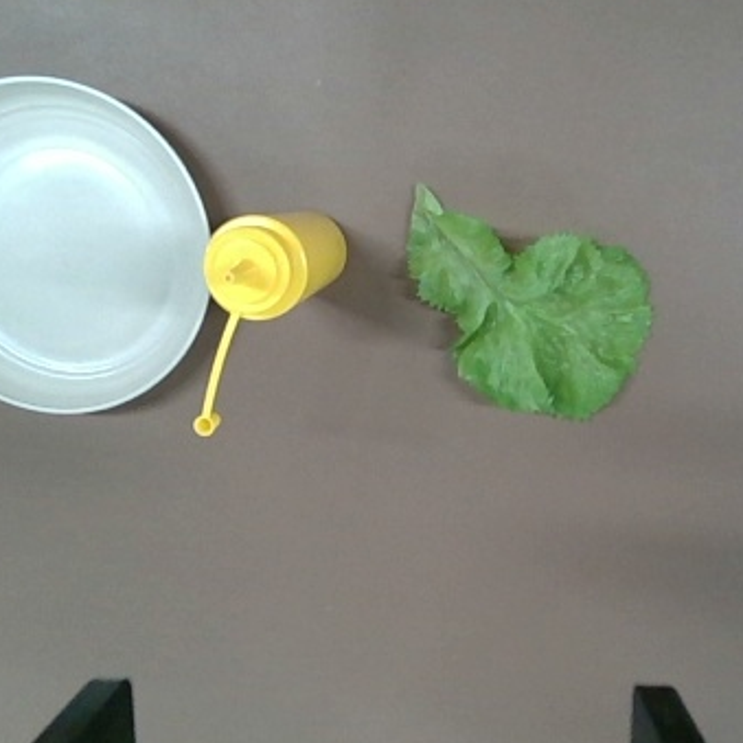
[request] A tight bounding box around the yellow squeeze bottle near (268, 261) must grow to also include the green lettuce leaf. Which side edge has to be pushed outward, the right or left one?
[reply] Right.
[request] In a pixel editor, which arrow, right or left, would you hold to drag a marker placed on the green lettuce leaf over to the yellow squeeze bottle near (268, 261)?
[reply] Left.
